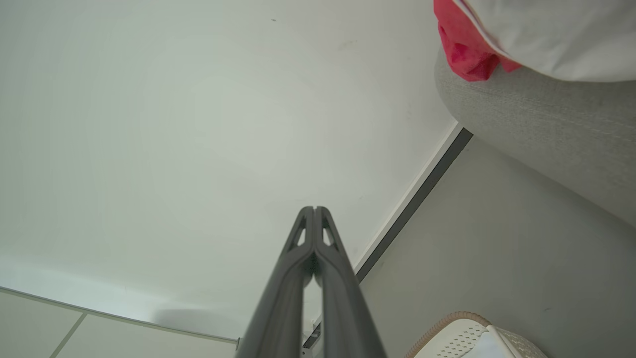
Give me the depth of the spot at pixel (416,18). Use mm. 517
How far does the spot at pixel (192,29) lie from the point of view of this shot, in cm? 50.5
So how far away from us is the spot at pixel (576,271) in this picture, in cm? 37.6
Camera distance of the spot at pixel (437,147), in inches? 27.0
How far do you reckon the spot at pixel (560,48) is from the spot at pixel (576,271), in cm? 42.5
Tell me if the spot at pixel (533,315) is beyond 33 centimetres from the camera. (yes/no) yes
